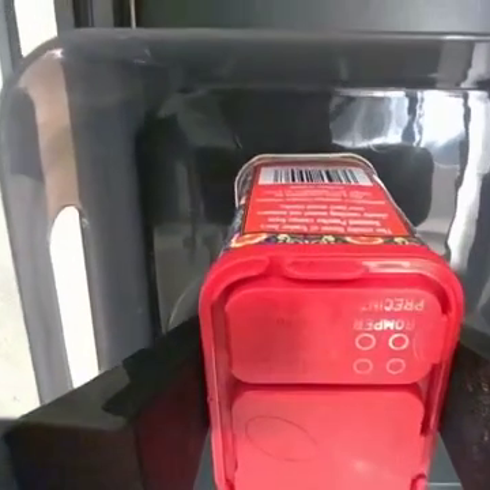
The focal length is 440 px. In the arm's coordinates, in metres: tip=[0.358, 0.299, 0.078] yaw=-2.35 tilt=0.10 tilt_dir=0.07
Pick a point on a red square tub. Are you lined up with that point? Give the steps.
Red square tub: at (323, 342)
Spot straight below the gripper: (319, 325)
Offset right in the picture ≈ 0.001 m
Offset up in the picture ≈ 0.012 m (measured parallel to the ground, though from here the point appears below the landing spot)
Picture right, in the arm's axes = (cos(yaw), sin(yaw)) = (cos(-2.35), sin(-2.35)) = (-0.703, -0.711)
Picture up, in the arm's axes = (-sin(yaw), cos(yaw)) = (0.711, -0.703)
Move = offset right * picture right + offset up * picture up = 0.001 * (-0.703, -0.711) + 0.012 * (0.711, -0.703) = (0.008, -0.009) m
Goal = tip + move = (0.358, 0.299) + (0.008, -0.009) = (0.366, 0.290) m
Length of the move = sqrt(0.008^2 + (-0.009)^2) = 0.012 m
Lined up (within 0.02 m)? 0.012 < 0.02, so yes
